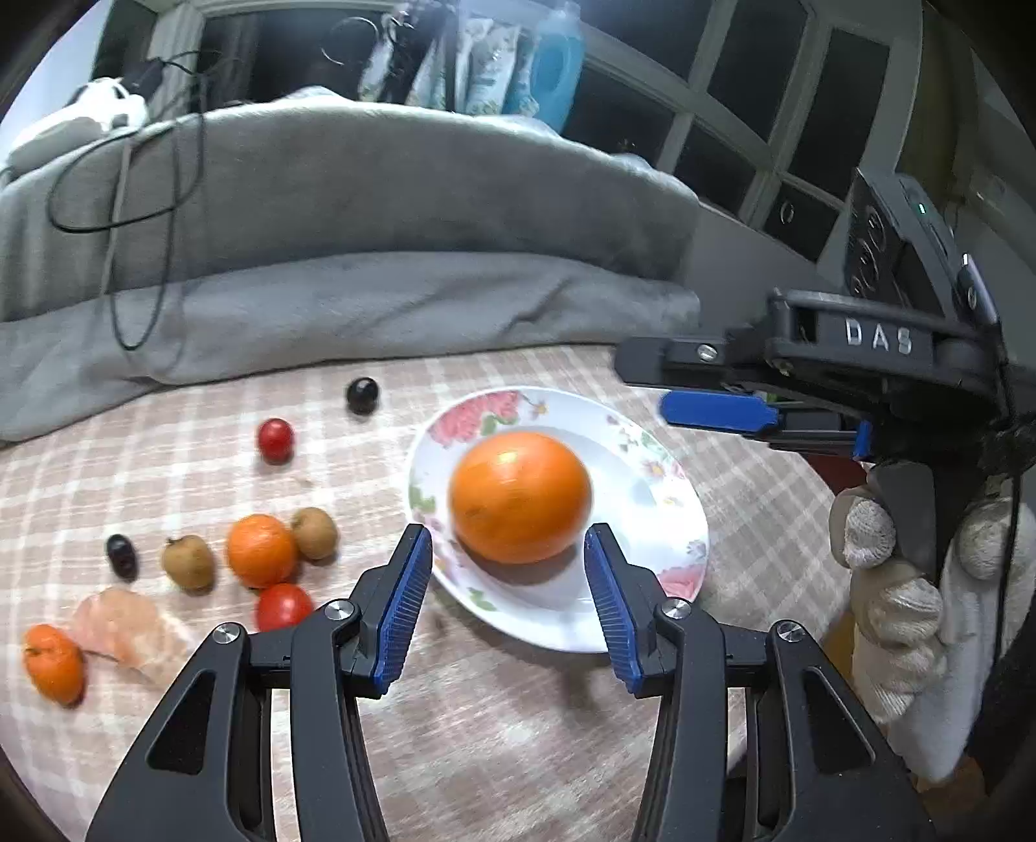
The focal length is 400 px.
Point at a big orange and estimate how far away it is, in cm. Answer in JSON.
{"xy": [520, 497], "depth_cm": 16.3}
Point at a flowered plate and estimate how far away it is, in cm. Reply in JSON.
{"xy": [674, 532], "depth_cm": 22.0}
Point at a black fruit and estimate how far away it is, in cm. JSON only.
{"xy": [361, 396], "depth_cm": 25.4}
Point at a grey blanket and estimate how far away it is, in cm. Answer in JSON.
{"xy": [389, 260], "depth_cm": 29.4}
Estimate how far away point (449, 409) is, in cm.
23.9
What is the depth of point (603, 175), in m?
0.332
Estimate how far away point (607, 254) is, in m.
0.409
